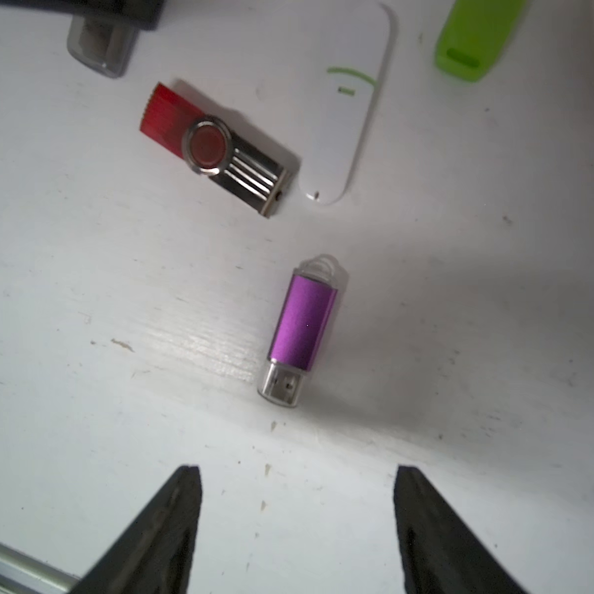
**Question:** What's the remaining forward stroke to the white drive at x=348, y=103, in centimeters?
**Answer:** 6.2 cm.

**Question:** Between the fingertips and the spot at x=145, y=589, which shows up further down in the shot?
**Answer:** The spot at x=145, y=589.

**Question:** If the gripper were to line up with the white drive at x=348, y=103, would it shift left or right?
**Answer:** Right.

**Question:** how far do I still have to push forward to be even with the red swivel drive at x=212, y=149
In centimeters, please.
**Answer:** 5.8 cm.

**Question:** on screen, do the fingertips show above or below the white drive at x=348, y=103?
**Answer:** Below.

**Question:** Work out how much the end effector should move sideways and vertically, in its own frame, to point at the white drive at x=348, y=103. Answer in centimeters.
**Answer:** 1.9 cm right, then 9.2 cm up.

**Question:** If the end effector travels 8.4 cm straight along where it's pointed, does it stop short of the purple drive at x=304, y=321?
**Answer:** Nope.

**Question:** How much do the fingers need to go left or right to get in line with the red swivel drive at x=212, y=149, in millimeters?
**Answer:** 26 mm left.

